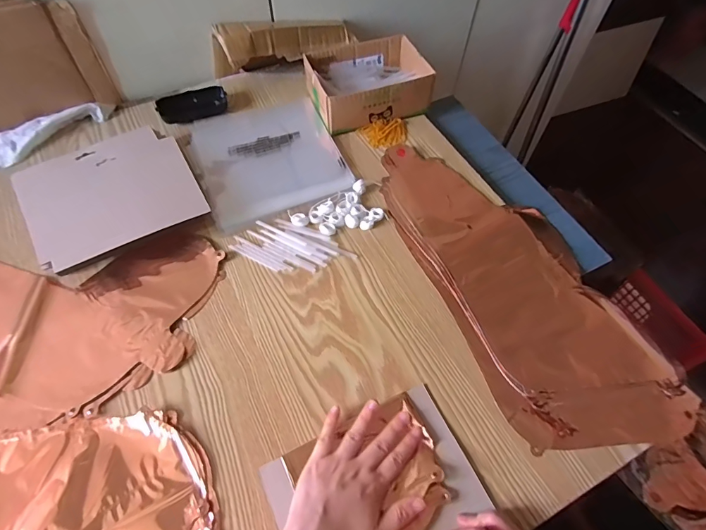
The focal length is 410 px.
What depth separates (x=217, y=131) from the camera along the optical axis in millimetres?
664

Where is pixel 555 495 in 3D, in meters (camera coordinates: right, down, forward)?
(0.203, 0.231, 0.412)

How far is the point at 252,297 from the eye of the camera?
1.701 ft

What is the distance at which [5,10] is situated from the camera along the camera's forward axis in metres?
0.55

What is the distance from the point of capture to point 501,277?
536 mm

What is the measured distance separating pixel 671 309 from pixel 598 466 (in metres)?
0.56

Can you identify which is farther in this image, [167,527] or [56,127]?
[56,127]

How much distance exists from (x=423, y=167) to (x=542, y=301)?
26.0cm

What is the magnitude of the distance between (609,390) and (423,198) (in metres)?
0.33

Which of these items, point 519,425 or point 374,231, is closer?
point 519,425

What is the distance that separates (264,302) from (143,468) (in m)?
0.21

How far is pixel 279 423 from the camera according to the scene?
44.1cm

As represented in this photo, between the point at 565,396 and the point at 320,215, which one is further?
the point at 320,215

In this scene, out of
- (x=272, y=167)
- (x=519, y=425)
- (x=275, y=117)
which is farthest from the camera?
(x=275, y=117)

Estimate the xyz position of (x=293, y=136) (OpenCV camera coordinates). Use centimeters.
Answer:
(-9.7, -20.9, 66.8)

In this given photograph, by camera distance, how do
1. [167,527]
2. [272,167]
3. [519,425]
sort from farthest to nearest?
[272,167] > [519,425] > [167,527]

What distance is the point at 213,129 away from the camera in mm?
668

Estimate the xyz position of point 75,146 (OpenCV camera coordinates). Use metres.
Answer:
(-0.443, -0.188, 0.654)

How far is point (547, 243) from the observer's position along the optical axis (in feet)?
1.93

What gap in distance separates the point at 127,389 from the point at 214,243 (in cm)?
20.7

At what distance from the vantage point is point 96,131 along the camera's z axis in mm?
672

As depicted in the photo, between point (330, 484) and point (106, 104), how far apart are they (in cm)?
69.4

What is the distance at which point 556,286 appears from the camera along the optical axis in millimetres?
535
